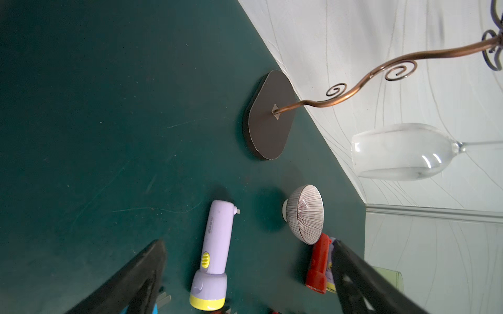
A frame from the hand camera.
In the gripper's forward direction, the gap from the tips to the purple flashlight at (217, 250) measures 9 cm.
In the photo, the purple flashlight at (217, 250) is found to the left of the gripper.
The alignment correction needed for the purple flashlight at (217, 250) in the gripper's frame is 4 cm left and 13 cm down.
